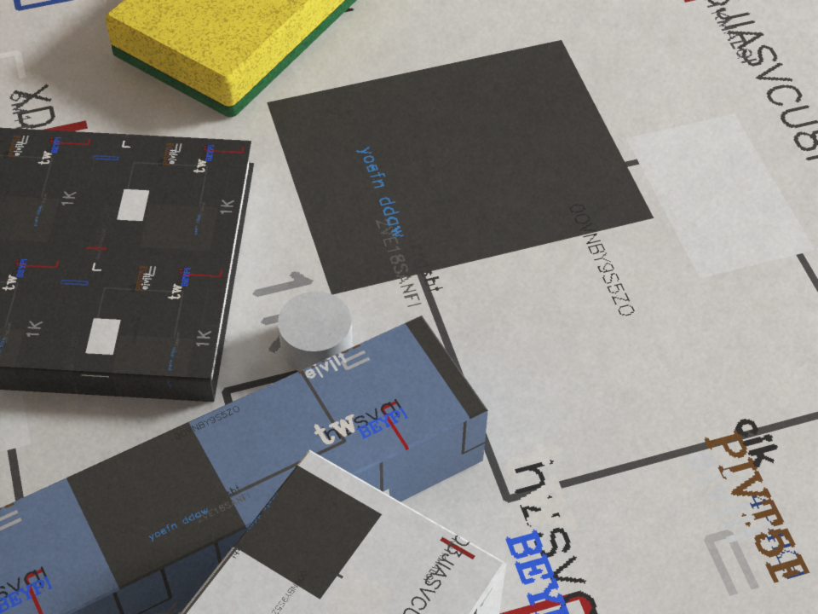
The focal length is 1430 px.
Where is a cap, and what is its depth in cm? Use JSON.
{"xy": [313, 328], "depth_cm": 54.8}
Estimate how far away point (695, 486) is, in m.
0.528
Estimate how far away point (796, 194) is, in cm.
61.0
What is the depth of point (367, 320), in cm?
57.0
